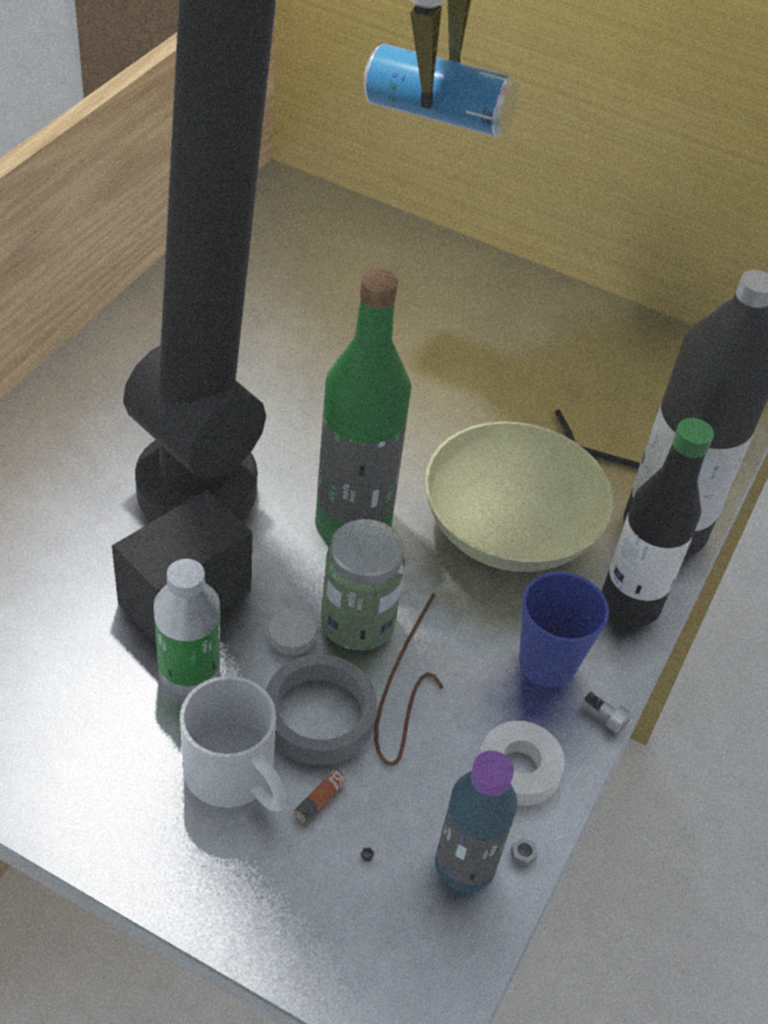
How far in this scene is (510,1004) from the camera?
180.6 centimetres

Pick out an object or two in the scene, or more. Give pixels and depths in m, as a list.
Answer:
- bottle (716, 395): 1.130 m
- battery (319, 796): 1.067 m

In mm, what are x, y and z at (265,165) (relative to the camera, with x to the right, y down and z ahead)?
(-152, -444, 1671)

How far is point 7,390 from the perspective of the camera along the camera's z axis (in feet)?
4.455

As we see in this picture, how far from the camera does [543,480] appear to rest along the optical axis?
132.2cm

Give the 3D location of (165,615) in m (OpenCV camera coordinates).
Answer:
(-0.178, 0.084, 1.064)

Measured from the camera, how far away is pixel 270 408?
4.526 feet

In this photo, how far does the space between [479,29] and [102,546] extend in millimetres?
694

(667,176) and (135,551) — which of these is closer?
(135,551)

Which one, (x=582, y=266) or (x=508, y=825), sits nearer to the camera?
(x=508, y=825)

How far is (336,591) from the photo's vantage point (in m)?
1.127

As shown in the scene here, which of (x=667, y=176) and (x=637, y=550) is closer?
(x=637, y=550)

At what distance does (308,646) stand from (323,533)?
132 millimetres

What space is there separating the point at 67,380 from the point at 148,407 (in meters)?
0.240

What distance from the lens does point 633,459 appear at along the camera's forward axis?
1.377 m

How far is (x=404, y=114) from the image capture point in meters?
1.539

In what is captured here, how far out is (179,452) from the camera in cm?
116.8

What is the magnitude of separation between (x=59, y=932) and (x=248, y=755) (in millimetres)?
958
